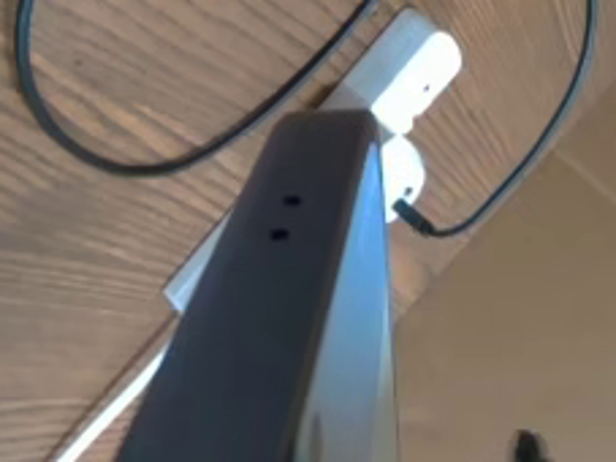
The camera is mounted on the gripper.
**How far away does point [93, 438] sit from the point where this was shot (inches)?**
Approximately 21.3 in.

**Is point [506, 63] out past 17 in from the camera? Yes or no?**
Yes.

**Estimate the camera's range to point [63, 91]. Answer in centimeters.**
Approximately 32.9 cm.

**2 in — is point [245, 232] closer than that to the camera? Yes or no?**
No.

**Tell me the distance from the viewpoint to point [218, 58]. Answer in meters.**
Approximately 0.377 m.

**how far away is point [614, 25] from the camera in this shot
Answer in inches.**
Approximately 27.3 in.

